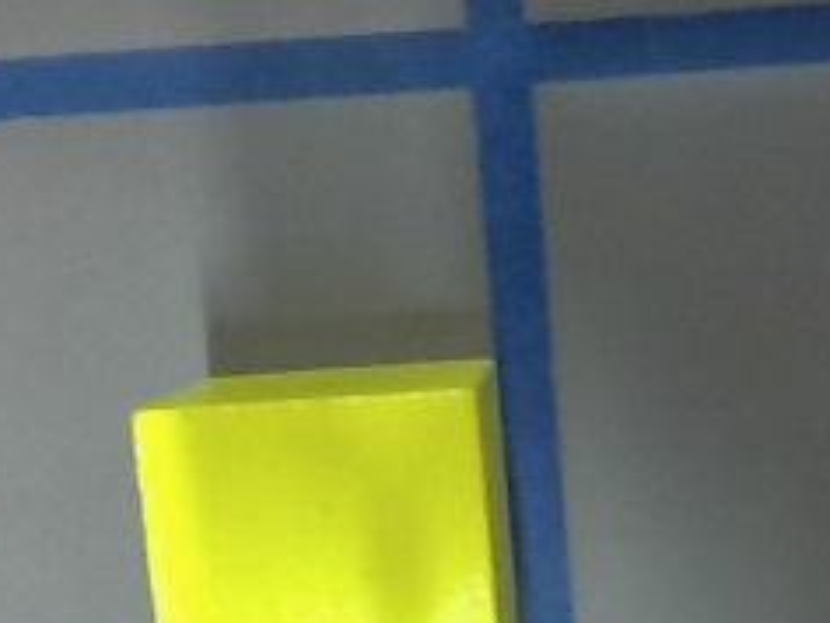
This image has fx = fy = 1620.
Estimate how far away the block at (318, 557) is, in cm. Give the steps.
Physical size ≈ 5.1 cm
Opposite edges: (153, 569), (506, 544)
Apparent size = √((506 - 153)² + (569 - 544)²) = 354 px
Distance = focal length · physical size / apparent size = 1620 · 5.1 / 354 = 23.3 cm
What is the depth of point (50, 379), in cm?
28.1
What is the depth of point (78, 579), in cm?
28.6
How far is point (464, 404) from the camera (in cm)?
23.2
